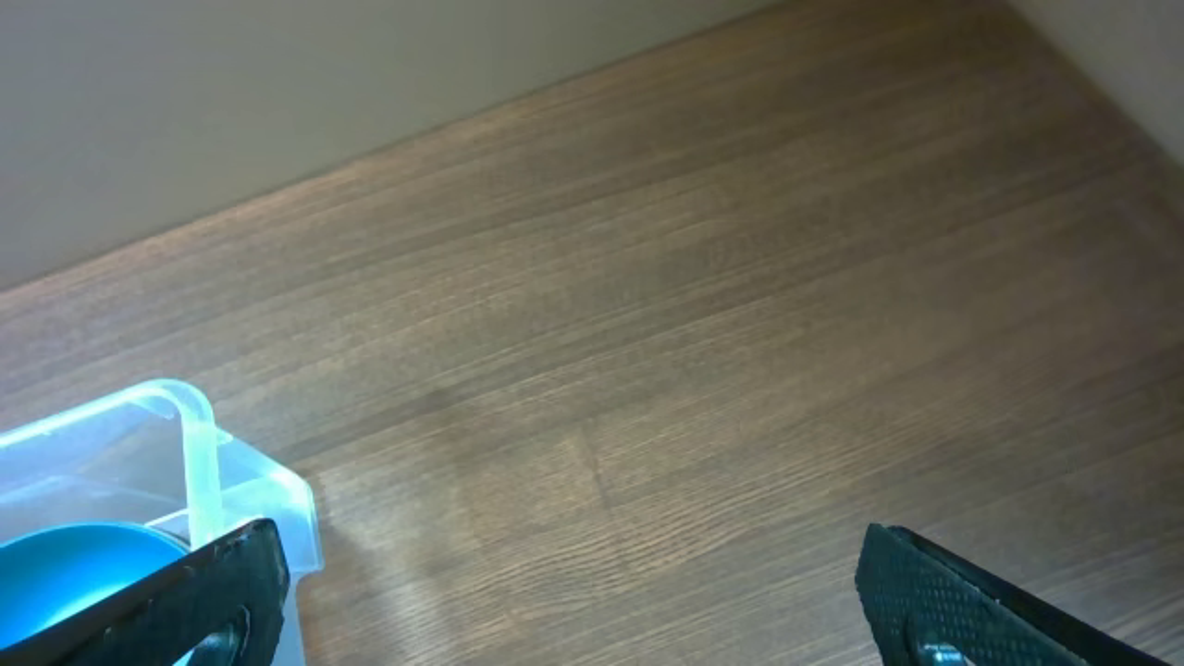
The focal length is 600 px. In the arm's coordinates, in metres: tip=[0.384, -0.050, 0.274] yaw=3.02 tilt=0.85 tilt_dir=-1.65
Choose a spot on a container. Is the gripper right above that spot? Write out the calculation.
Container: at (124, 461)
Spot straight below the gripper: (611, 587)
Error right in the image ≈ -0.254 m
Error up in the image ≈ 0.056 m
Image right, in the arm's axes = (cos(yaw), sin(yaw)) = (cos(3.02), sin(3.02)) = (-0.993, 0.121)
Image up, in the arm's axes = (-sin(yaw), cos(yaw)) = (-0.121, -0.993)
Move = error right × image right + error up × image up = -0.254 × (-0.993, 0.121) + 0.056 × (-0.121, -0.993) = (0.245, -0.086) m
Target = tip + move = (0.384, -0.050) + (0.245, -0.086) = (0.629, -0.136) m
Length of the move = √(0.245² + (-0.086)²) = 0.260 m
Lined up (within 0.02 m)? 0.260 ≥ 0.02, so no
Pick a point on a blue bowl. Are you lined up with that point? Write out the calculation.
Blue bowl: at (71, 563)
Spot straight below the gripper: (611, 587)
Error right in the image ≈ -0.300 m
Error up in the image ≈ 0.008 m
Image right, in the arm's axes = (cos(yaw), sin(yaw)) = (cos(3.02), sin(3.02)) = (-0.993, 0.121)
Image up, in the arm's axes = (-sin(yaw), cos(yaw)) = (-0.121, -0.993)
Move = error right × image right + error up × image up = -0.300 × (-0.993, 0.121) + 0.008 × (-0.121, -0.993) = (0.297, -0.044) m
Target = tip + move = (0.384, -0.050) + (0.297, -0.044) = (0.681, -0.094) m
Length of the move = √(0.297² + (-0.044)²) = 0.300 m
Lined up (within 0.02 m)? 0.300 ≥ 0.02, so no
